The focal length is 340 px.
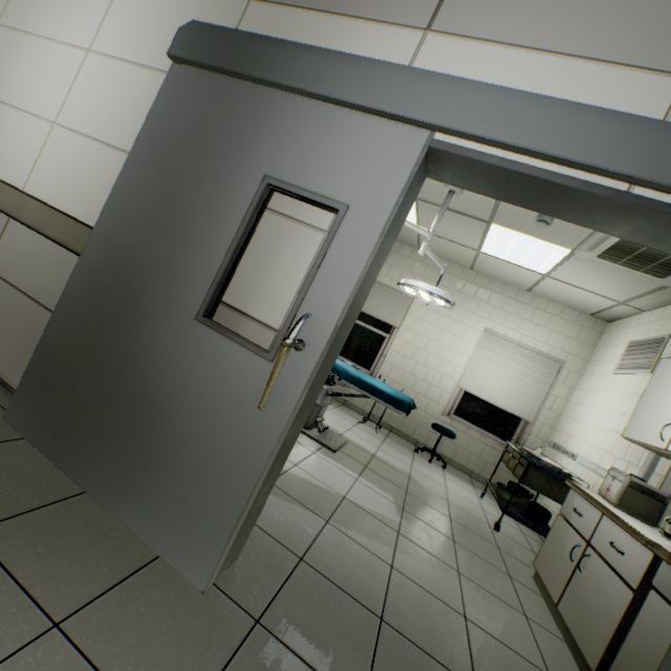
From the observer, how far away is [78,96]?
2.06 m

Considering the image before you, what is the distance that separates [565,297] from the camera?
208 inches

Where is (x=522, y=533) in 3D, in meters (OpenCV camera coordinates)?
(2.32, 2.45, 4.15)

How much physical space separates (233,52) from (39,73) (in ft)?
5.21

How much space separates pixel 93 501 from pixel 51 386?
0.64m

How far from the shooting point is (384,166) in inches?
54.9

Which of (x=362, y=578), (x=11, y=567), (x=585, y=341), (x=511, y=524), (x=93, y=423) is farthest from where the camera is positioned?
(x=585, y=341)

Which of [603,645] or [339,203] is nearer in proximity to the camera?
[339,203]

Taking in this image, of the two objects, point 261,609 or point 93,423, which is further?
point 93,423

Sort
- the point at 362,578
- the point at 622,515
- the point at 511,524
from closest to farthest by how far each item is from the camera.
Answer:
the point at 362,578, the point at 622,515, the point at 511,524

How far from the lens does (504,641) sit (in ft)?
6.66

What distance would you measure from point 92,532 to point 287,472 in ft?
4.98

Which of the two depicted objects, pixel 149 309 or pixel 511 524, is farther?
pixel 511 524

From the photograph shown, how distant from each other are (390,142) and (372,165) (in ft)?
0.39

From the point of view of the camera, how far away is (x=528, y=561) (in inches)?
133

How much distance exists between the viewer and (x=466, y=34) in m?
1.45

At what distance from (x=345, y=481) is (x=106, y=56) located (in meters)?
3.58

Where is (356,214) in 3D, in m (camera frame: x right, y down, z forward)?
(0.09, -0.51, 1.40)

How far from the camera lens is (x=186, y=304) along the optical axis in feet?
5.19

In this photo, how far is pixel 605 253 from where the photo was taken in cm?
354

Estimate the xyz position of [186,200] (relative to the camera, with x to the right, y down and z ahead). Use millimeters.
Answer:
(-735, -663, 1651)

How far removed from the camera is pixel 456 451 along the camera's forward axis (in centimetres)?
585

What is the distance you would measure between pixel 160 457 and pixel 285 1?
234 centimetres
